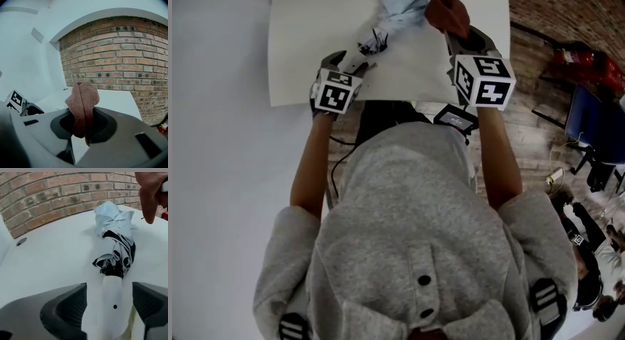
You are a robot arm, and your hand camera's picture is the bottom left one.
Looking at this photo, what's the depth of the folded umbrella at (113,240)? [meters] 0.138 m
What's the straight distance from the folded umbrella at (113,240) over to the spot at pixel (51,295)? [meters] 0.126 m
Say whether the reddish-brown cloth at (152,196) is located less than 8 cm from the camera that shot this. no
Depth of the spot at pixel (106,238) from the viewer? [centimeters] 15.2 cm
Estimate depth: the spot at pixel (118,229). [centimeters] 14.7 cm
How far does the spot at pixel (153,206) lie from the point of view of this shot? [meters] 0.126 m
